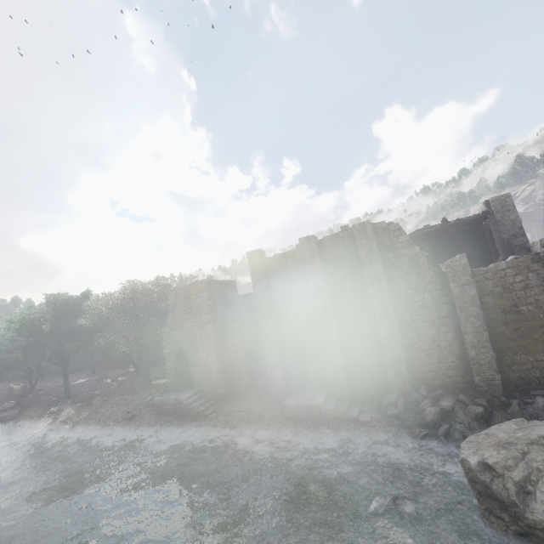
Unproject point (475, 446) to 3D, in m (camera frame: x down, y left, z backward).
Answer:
(6.75, -7.86, -10.51)

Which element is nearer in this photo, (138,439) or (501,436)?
(501,436)

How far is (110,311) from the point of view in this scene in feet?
93.0

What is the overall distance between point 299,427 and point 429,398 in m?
8.63

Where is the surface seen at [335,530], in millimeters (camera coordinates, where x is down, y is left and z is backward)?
(10475, -2563, -11008)

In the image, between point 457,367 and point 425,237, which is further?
point 425,237

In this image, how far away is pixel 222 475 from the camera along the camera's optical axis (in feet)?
50.9

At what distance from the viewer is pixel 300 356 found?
74.7ft

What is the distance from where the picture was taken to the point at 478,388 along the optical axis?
55.9 feet

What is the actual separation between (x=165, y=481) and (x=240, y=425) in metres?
5.84

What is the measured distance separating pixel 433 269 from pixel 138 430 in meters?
25.6

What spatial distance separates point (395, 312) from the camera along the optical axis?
19391mm

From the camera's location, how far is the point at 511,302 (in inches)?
662

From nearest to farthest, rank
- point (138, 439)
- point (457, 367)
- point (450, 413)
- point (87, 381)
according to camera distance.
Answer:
point (450, 413) → point (457, 367) → point (138, 439) → point (87, 381)

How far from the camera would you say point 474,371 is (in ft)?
56.2

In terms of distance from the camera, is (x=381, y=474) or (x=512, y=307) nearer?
(x=381, y=474)

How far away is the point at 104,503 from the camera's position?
14664 millimetres

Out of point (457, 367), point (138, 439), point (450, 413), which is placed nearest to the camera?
point (450, 413)

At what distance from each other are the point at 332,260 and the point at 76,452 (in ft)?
79.7

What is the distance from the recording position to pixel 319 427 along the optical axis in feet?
59.5

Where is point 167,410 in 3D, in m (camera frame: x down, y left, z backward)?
(12.04, 9.09, -23.56)

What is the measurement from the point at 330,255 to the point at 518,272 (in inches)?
458

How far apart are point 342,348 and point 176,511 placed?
45.2ft
